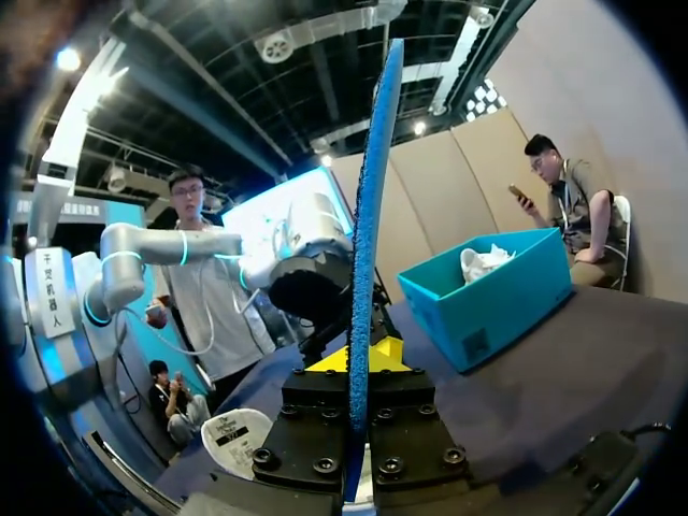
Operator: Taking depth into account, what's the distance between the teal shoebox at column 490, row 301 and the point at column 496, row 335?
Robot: 0.063 m.
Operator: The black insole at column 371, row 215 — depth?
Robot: 0.067 m.
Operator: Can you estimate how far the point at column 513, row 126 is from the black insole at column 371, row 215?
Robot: 2.839 m.
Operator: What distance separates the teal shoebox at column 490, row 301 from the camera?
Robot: 0.303 m.
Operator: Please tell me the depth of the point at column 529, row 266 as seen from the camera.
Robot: 0.302 m.
